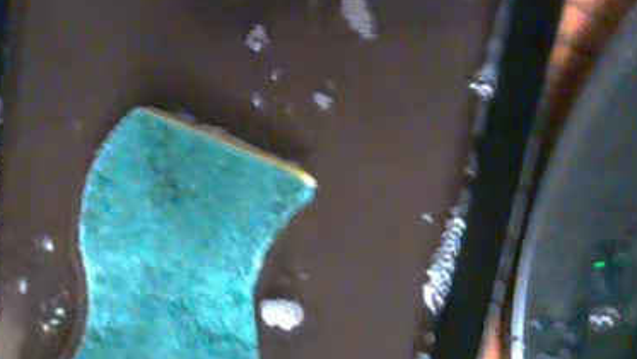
| true distance pixel x=48, y=272 to pixel x=374, y=192 | 12.9 cm |
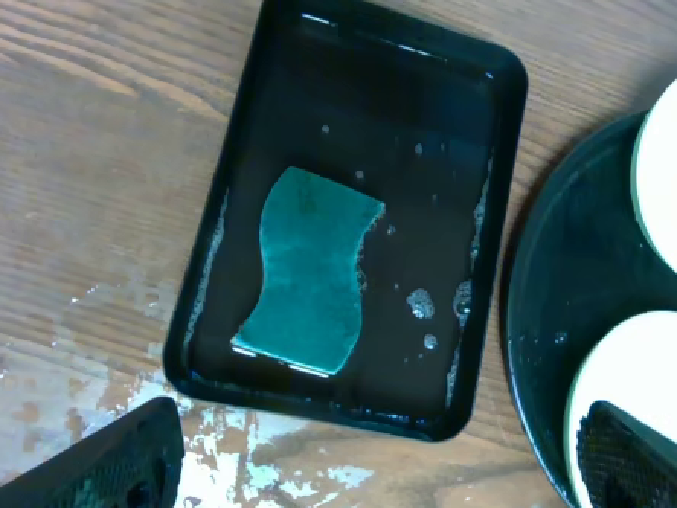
| true distance pixel x=564, y=80 to pixel x=192, y=409 | 36.8 cm |
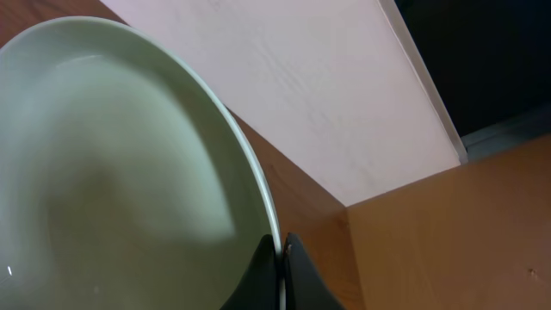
| true distance pixel x=145, y=263 to pixel x=529, y=235 | 81.2 cm |
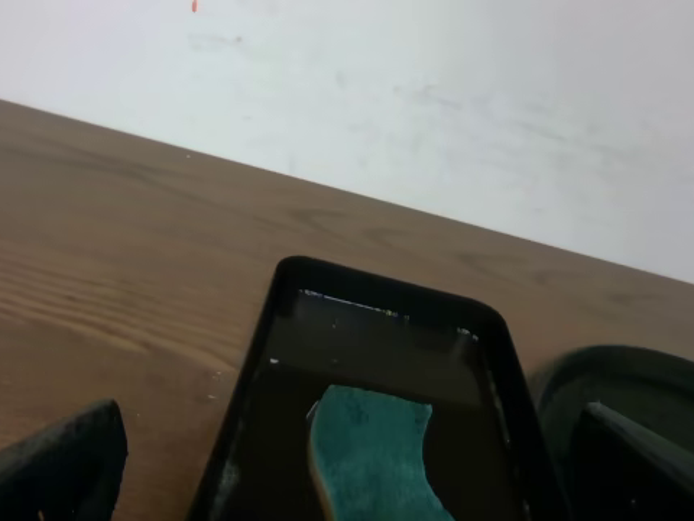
| true distance pixel x=476, y=227 to pixel x=654, y=216 | 23.4 cm |
